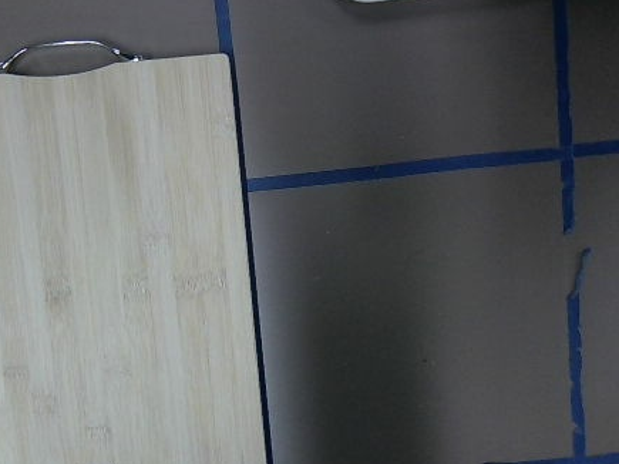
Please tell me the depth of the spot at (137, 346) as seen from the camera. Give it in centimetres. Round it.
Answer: 48 cm
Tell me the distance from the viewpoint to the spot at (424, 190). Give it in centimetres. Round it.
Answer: 49 cm
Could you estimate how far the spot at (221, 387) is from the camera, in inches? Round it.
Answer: 19 in
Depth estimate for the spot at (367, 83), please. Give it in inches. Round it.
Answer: 19 in
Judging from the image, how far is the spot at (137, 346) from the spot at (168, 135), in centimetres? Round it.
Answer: 16 cm
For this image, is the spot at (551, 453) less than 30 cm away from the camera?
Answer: nope
